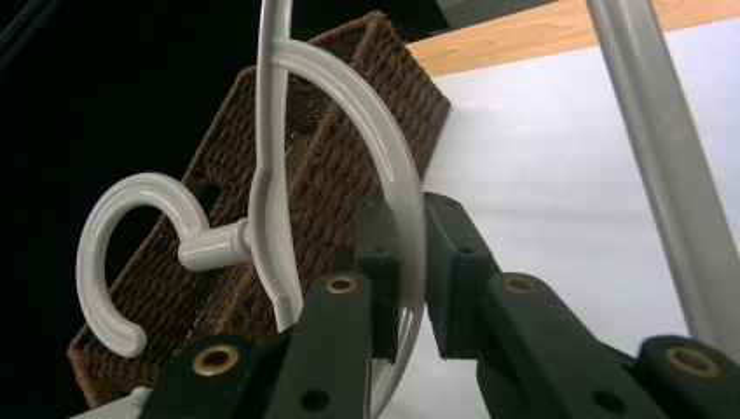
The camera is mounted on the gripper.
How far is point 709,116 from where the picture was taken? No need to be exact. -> 23 cm
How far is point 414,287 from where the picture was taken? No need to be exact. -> 10 cm
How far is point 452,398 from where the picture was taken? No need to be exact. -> 25 cm
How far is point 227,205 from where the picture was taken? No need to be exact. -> 48 cm
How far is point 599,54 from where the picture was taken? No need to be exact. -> 31 cm
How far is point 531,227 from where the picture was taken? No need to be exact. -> 27 cm
